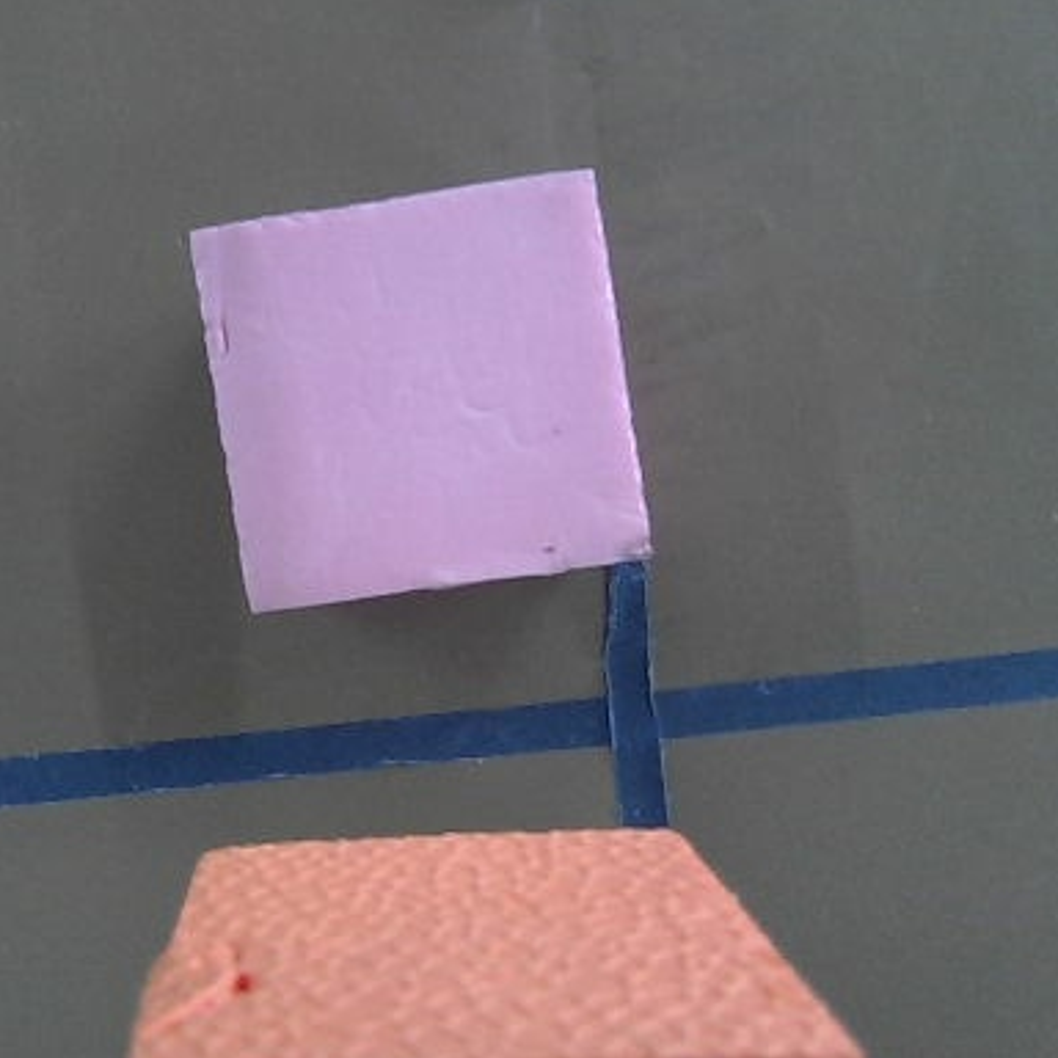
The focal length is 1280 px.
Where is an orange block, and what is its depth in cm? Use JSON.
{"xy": [494, 1007], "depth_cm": 9.1}
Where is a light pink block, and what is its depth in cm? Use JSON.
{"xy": [428, 387], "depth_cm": 19.5}
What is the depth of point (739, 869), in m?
0.255
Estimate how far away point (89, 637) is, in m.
0.256
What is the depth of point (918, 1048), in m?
0.255
